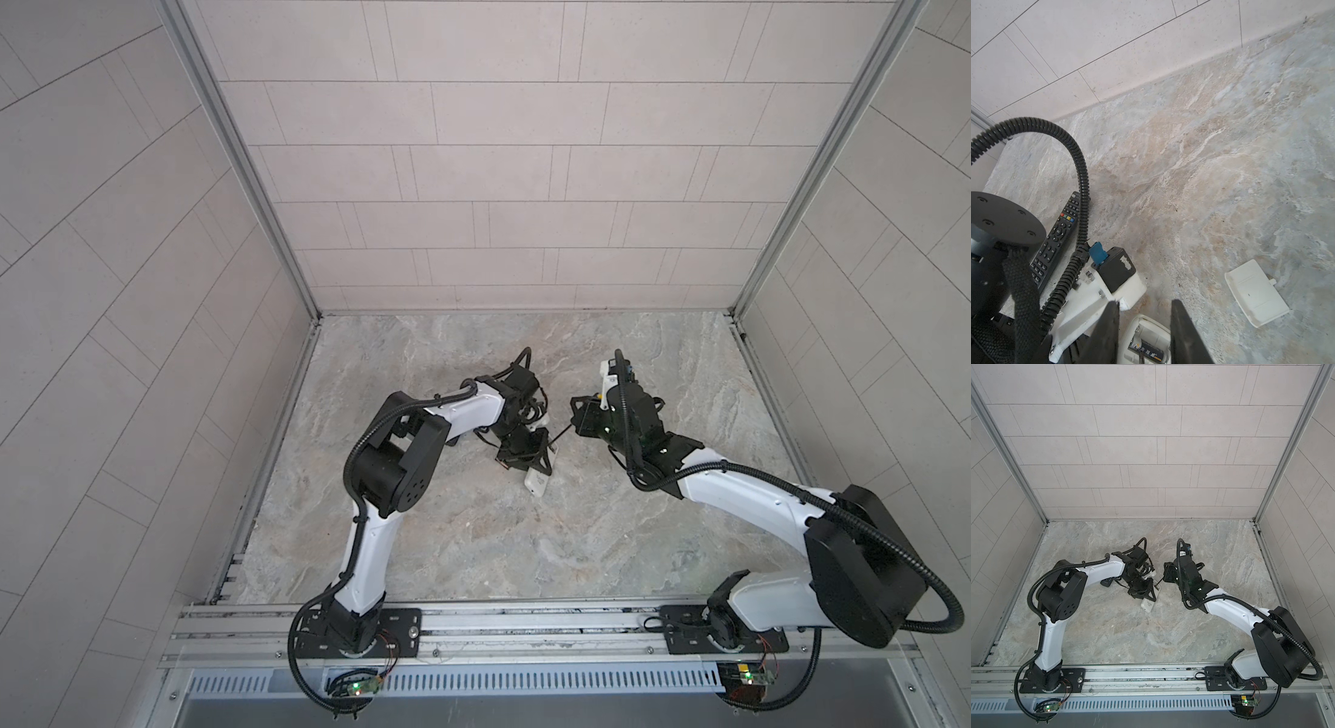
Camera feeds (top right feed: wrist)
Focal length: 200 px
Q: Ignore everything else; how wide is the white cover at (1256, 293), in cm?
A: about 3.9 cm
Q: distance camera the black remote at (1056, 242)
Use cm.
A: about 33.4 cm
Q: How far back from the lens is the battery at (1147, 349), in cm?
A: about 20.2 cm
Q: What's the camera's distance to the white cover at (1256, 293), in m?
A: about 0.197 m
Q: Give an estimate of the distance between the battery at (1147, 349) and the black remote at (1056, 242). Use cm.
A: about 20.7 cm
